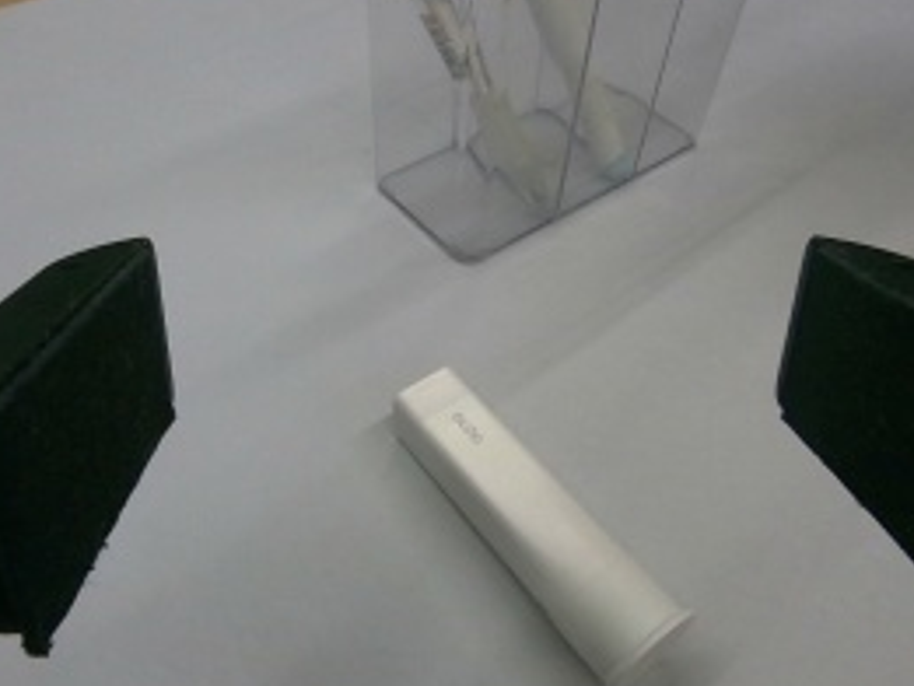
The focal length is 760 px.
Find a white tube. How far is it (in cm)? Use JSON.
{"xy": [607, 603], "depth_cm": 16.9}
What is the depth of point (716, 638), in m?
0.185
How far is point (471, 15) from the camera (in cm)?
20.3
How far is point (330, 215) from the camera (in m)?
0.288
